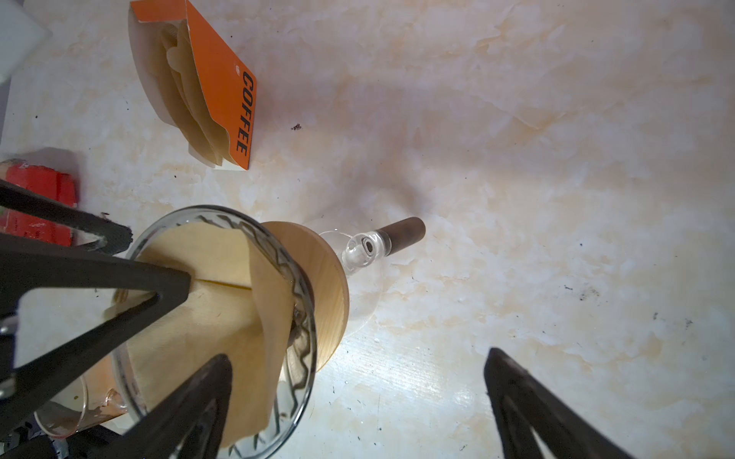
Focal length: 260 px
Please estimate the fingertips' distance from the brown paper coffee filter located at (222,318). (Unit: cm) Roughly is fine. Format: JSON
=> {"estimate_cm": 9}
